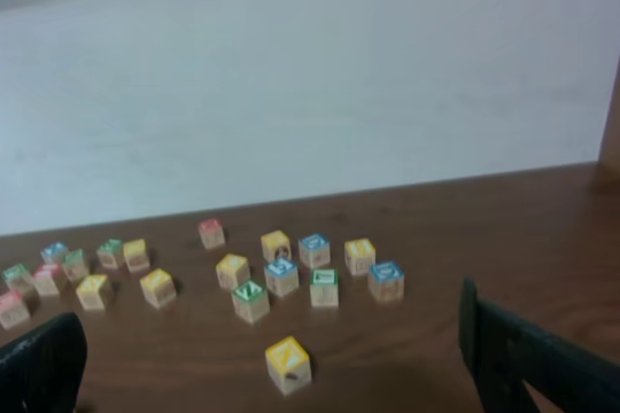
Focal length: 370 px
Query: After a 100 mm push forward along its pointing axis, is the end effector still shy of the yellow block at (286, 355)?
Result: yes
Query: To aim at the yellow block at (286, 355), where should the TCP go, across and up or down? A rough figure will do. Reply in plain English.
Result: 19 mm to the right and 193 mm down in the gripper's frame.
